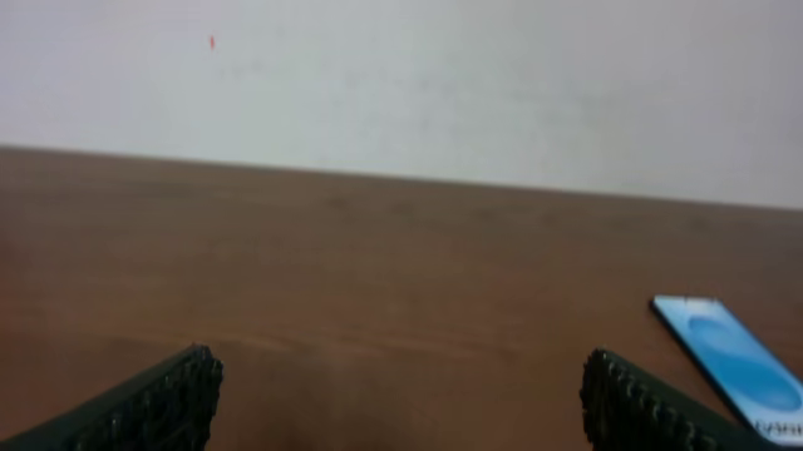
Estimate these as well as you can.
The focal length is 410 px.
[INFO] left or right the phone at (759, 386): right
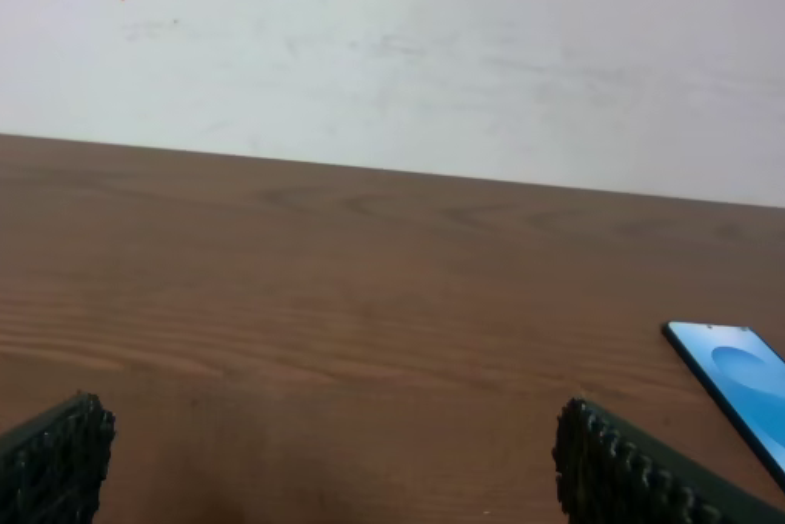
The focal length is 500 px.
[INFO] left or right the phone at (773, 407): right
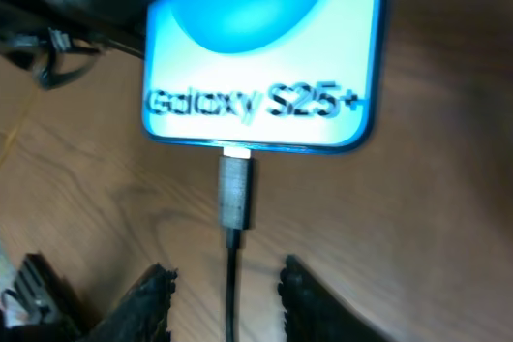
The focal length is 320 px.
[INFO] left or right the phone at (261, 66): right
